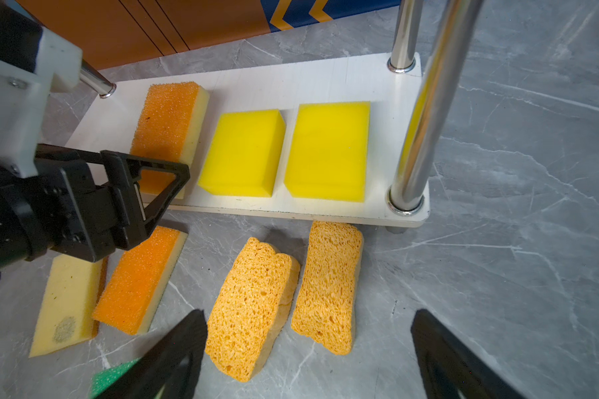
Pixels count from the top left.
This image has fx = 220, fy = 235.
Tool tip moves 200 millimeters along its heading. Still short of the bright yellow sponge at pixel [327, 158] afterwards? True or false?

false

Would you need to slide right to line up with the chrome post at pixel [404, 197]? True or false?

true

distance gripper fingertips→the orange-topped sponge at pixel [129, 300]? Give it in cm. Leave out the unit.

28.6

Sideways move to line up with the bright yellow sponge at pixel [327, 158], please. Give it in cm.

right by 1.6

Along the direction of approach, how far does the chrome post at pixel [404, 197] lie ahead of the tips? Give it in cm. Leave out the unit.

9.0

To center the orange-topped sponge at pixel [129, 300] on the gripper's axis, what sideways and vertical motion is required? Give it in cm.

left by 21.5 / down by 14.0

